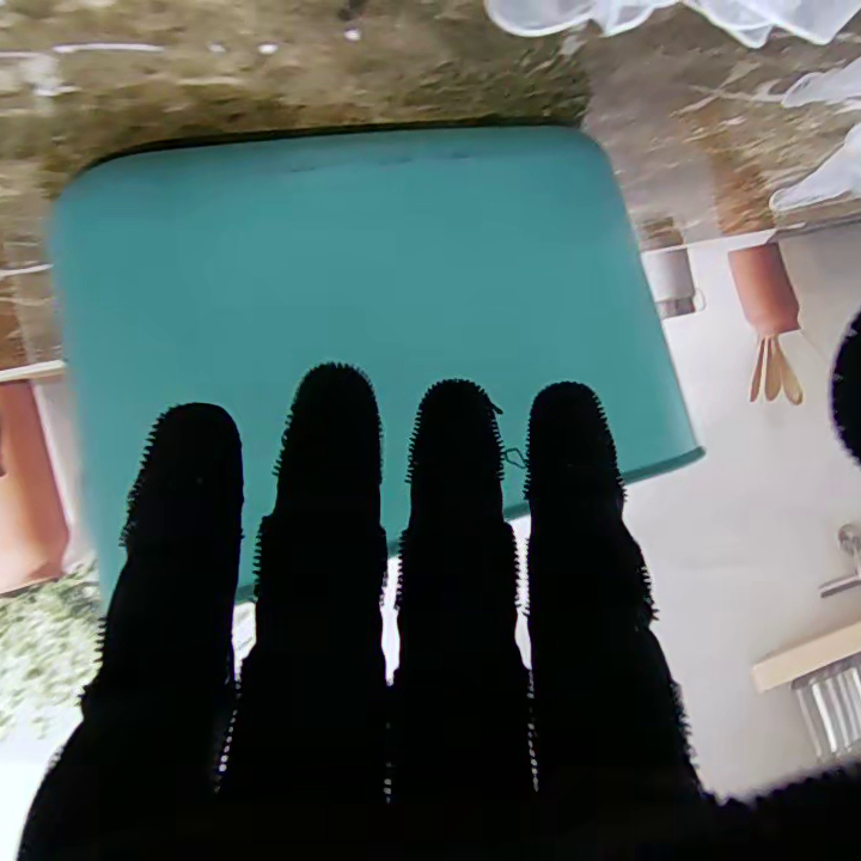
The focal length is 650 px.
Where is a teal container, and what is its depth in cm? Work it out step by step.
Pixel: (415, 255)
Edge pixels: (72, 383), (646, 283)
Size in the image = √((646 − 72)² + (383 − 283)²) = 583 px
Real size ≈ 21.6 cm
Distance = focal length × real size / size in the image = 650 × 21.6 / 583 = 24.1 cm
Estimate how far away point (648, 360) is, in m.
0.27
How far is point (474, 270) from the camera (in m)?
0.24
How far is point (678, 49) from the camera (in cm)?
23.6
